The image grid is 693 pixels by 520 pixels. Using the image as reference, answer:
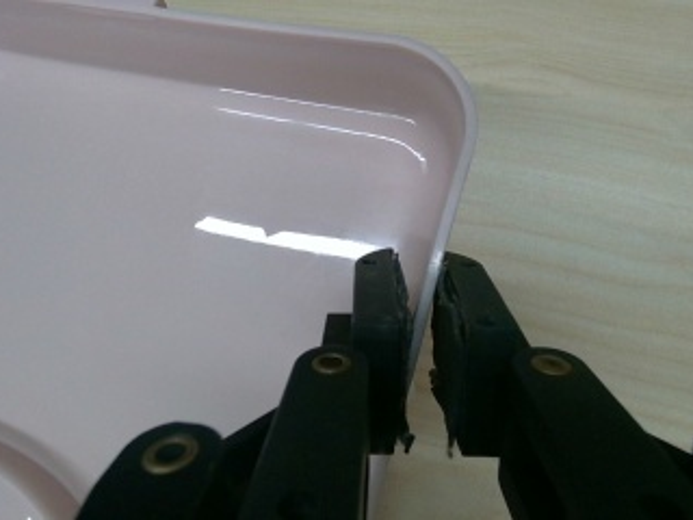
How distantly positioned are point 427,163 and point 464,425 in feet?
0.340

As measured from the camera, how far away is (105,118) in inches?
7.57

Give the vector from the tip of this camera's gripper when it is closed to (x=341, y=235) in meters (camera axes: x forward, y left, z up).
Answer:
(0.055, 0.017, 0.015)

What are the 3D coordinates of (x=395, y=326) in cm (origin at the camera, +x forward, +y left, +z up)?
(7.7, -0.8, -1.1)

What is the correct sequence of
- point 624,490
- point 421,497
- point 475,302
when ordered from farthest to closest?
1. point 421,497
2. point 475,302
3. point 624,490

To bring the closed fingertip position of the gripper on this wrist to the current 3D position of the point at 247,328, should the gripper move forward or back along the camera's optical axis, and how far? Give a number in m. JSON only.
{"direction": "forward", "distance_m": 0.061}

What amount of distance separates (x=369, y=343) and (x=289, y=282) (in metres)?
0.097

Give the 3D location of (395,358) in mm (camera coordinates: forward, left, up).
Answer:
(78, -8, -16)

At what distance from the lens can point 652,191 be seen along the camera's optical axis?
183 millimetres

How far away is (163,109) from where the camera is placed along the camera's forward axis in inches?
7.32

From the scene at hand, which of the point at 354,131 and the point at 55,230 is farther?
the point at 55,230

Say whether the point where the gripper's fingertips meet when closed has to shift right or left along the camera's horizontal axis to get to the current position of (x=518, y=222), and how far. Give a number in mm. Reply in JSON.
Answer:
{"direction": "right", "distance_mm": 58}

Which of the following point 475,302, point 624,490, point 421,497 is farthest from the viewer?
point 421,497

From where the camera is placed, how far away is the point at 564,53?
0.201 meters

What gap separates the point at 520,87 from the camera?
8.03 inches

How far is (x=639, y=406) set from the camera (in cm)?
17.3

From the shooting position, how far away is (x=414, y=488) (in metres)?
0.190

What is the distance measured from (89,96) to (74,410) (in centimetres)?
12.3

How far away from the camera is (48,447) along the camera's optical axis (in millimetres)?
180

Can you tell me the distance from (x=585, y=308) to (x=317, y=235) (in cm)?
11.1

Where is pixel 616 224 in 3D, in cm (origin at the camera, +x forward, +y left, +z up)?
(18.5, -11.0, 1.5)

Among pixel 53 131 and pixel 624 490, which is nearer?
pixel 624 490

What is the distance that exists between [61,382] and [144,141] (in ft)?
0.318

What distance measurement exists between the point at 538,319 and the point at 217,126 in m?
0.147

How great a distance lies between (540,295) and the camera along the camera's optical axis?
18.9 centimetres

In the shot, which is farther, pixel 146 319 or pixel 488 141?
pixel 488 141

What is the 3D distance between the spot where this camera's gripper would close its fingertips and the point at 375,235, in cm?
5.3
